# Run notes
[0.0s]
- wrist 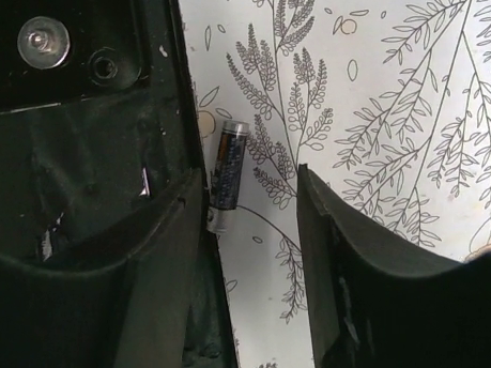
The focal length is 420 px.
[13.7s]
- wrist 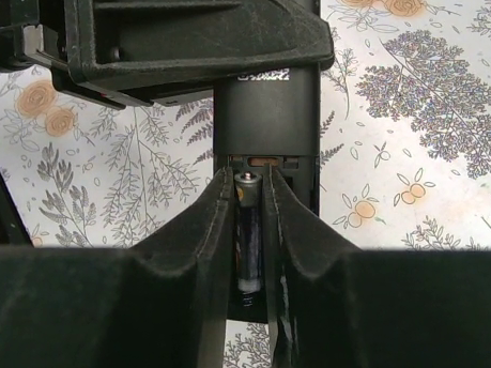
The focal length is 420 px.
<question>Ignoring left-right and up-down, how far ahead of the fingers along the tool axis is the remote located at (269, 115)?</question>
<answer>0.016 meters</answer>
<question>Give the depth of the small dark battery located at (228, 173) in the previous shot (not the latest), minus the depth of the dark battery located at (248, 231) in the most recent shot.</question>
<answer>0.025 meters</answer>
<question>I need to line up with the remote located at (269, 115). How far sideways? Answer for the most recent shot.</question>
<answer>0.007 meters to the right</answer>
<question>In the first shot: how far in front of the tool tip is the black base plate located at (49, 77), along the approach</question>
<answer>0.035 meters</answer>
